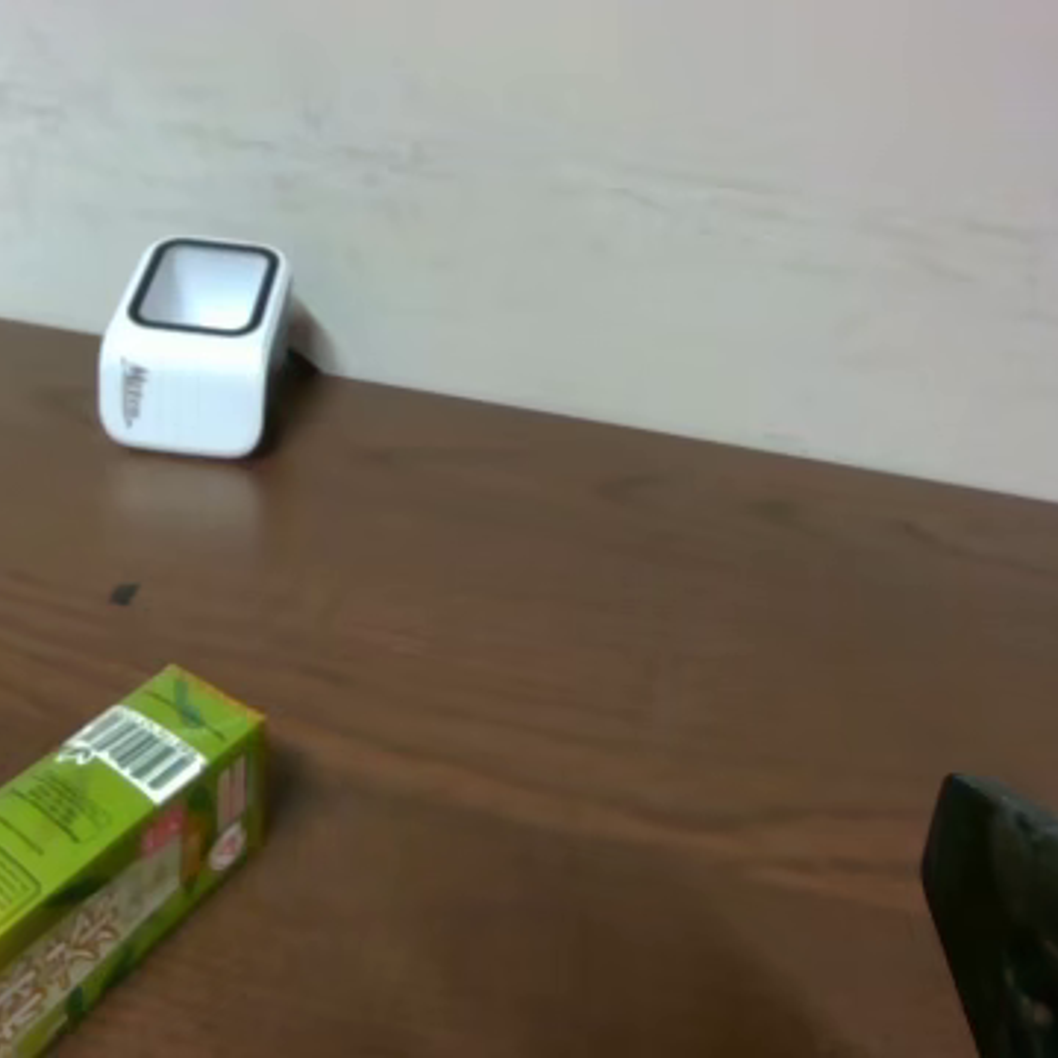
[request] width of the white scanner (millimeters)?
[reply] 89
